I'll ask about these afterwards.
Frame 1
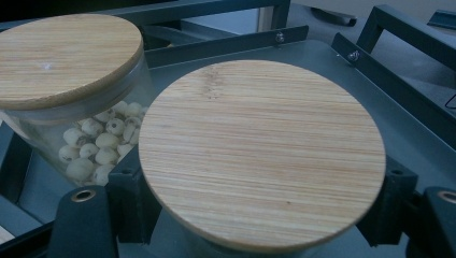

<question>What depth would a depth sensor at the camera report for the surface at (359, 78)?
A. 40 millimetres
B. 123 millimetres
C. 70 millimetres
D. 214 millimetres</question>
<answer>D. 214 millimetres</answer>
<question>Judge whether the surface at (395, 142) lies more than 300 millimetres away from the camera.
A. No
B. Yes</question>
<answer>A. No</answer>
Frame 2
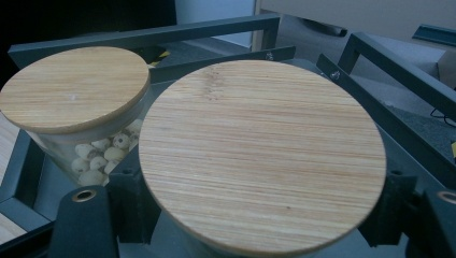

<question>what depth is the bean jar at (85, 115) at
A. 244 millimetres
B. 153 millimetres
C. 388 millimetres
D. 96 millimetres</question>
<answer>D. 96 millimetres</answer>
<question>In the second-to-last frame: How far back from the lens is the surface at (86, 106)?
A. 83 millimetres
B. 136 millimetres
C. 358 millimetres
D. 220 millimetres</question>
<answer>A. 83 millimetres</answer>
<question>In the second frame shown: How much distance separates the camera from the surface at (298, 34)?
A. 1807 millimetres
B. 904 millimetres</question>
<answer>A. 1807 millimetres</answer>
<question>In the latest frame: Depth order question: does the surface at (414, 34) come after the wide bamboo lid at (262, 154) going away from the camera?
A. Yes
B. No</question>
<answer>A. Yes</answer>
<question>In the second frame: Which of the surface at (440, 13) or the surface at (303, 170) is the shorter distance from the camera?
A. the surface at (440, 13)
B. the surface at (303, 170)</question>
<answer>B. the surface at (303, 170)</answer>
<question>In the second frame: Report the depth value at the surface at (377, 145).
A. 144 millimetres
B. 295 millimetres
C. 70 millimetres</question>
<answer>C. 70 millimetres</answer>
